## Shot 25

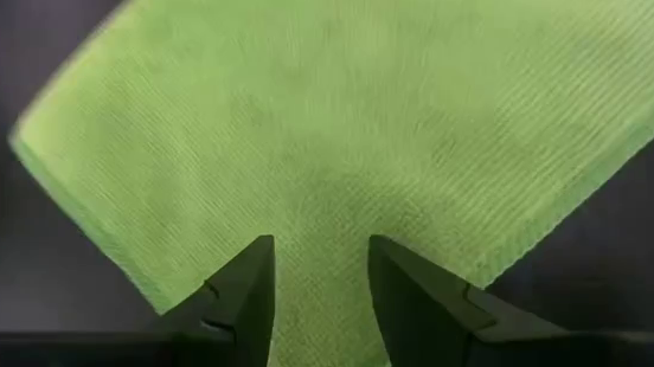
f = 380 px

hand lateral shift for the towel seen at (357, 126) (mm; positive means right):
+15
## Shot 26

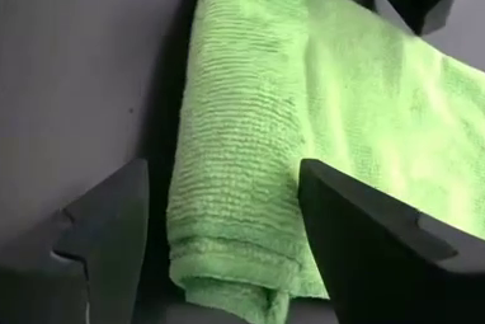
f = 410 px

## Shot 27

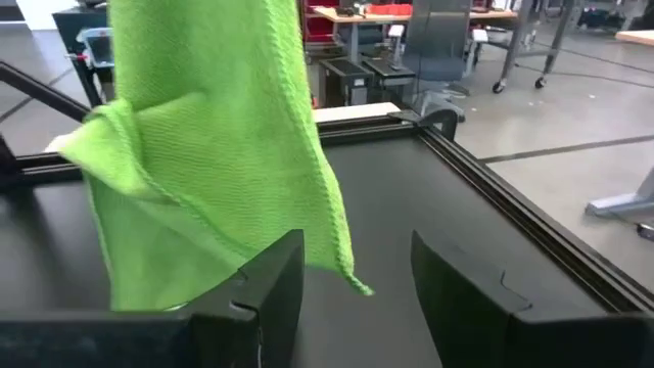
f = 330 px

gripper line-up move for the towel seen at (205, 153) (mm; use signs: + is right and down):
[-63, -19]
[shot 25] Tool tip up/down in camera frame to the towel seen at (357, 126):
up
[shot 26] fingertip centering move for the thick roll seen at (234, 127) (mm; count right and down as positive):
[+5, -6]
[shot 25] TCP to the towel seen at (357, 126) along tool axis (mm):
41
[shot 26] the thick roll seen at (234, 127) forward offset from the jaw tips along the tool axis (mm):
16
